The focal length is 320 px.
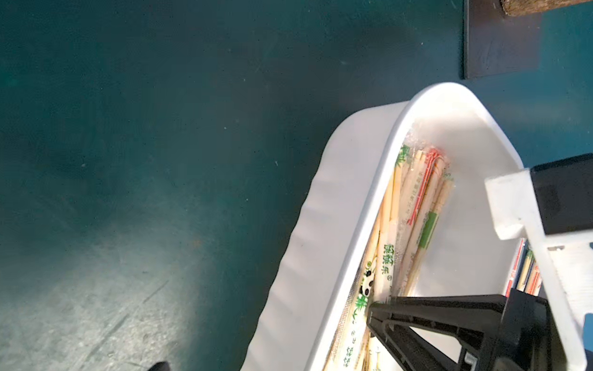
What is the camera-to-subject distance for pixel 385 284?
0.698 feet

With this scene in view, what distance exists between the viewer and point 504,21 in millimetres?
262

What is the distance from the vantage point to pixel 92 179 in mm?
133

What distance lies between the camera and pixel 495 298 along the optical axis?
17.5 cm

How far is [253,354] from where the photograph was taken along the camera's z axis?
176mm

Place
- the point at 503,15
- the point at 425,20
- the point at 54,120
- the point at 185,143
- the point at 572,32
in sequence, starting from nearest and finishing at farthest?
the point at 54,120, the point at 185,143, the point at 425,20, the point at 503,15, the point at 572,32

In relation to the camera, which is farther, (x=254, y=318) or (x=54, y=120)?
(x=254, y=318)

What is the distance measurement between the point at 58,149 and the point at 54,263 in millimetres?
40

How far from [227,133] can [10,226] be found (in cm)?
8.2

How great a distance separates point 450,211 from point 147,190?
207 mm

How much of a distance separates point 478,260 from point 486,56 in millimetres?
163

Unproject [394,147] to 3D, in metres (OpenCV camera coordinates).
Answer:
(0.042, -0.015, 0.131)

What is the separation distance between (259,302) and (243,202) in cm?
5.5

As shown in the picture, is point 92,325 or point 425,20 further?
point 425,20

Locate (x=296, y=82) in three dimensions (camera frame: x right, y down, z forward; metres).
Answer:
(0.001, -0.052, 0.170)

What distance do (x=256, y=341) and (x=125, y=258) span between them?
7.8 centimetres

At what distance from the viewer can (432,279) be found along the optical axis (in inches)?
9.49

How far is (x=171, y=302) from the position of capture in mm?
158

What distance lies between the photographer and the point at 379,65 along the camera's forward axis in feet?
0.647

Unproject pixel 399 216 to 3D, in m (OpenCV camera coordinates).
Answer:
(0.073, 0.021, 0.217)

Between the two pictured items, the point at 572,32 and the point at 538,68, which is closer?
the point at 538,68

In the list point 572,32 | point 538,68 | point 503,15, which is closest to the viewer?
point 503,15

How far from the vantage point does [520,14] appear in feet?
0.822
